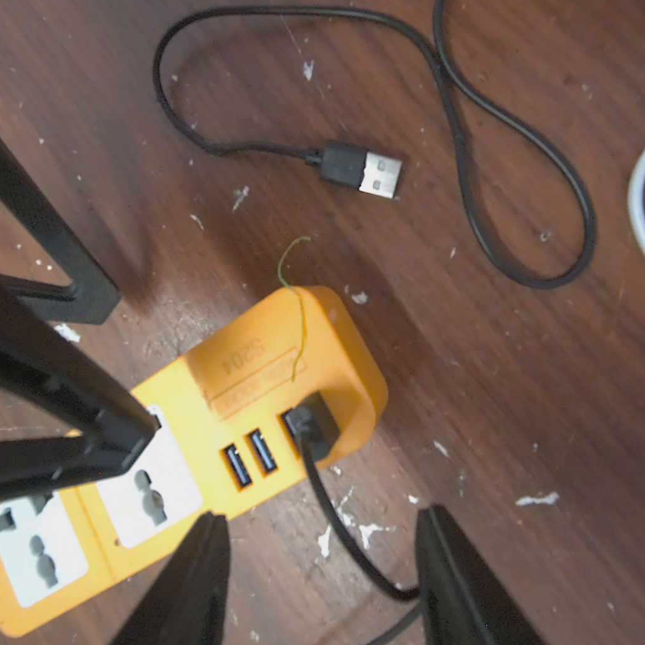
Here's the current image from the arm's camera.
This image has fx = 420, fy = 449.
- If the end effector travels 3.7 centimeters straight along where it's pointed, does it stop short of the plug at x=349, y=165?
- yes
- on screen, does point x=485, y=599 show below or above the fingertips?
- below
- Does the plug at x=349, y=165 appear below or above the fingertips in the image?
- above
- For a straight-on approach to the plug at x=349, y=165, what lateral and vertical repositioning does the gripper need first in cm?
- right 1.5 centimeters, up 5.9 centimeters
